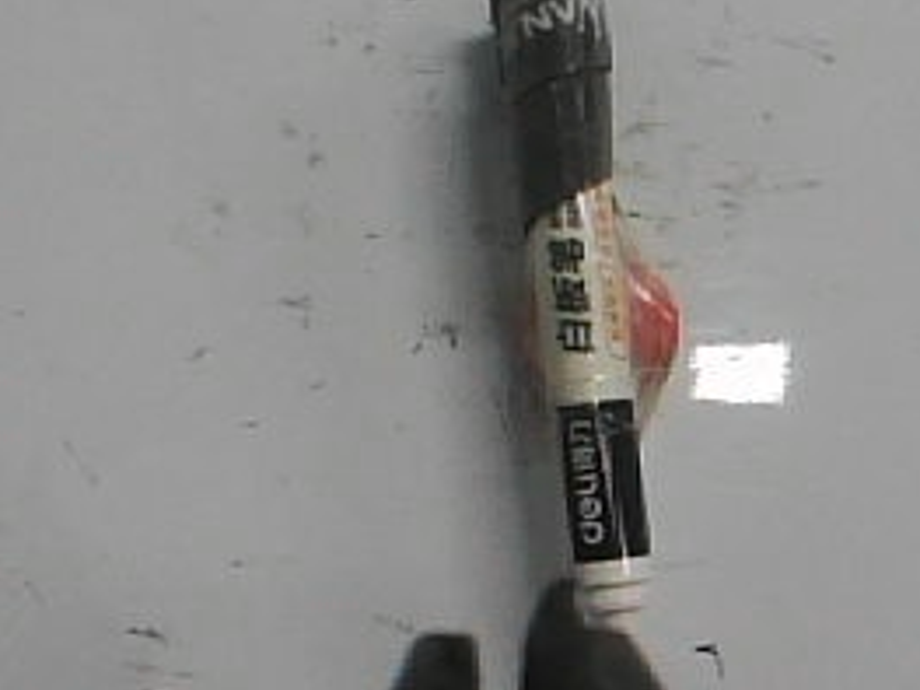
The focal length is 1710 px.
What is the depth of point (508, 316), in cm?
32.8
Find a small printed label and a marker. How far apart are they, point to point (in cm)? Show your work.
Small printed label: at (603, 474), depth ≈ 30.1 cm
Marker: at (547, 12), depth ≈ 30.6 cm
Difference across the image ≈ 8.3 cm
Depth difference = 30.6 - 30.1 = 0.5 cm
Distance = √(difference across the image² + depth difference²) = √(8.3² + 0.5²) = 8.3 cm
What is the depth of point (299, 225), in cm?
33.1
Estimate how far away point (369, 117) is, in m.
0.332
